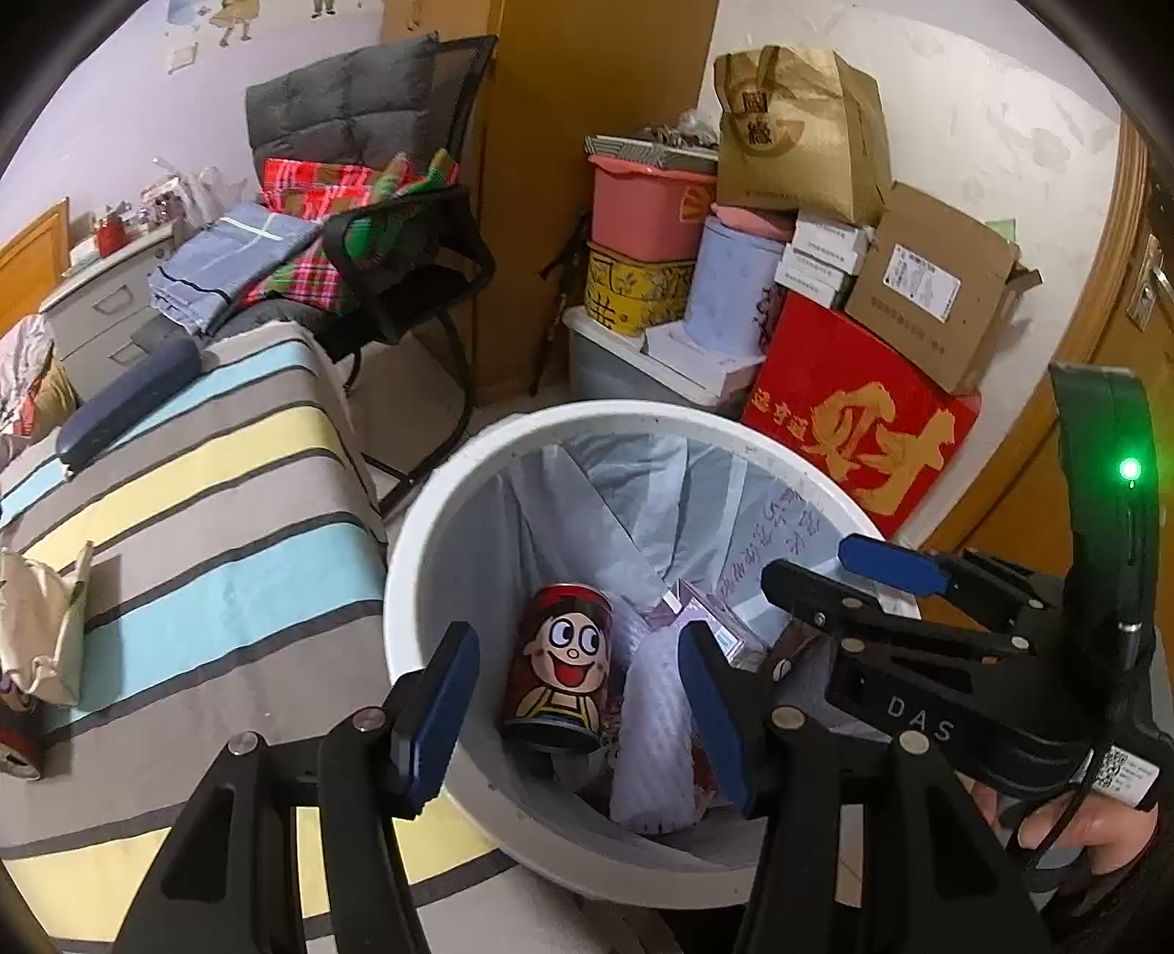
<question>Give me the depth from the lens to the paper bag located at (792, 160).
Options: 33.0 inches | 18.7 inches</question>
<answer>18.7 inches</answer>
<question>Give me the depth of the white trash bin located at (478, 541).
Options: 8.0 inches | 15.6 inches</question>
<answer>8.0 inches</answer>
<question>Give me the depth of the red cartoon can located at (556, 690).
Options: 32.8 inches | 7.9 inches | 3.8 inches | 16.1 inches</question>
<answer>7.9 inches</answer>
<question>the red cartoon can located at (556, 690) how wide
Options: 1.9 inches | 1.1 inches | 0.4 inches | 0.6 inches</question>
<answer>1.9 inches</answer>
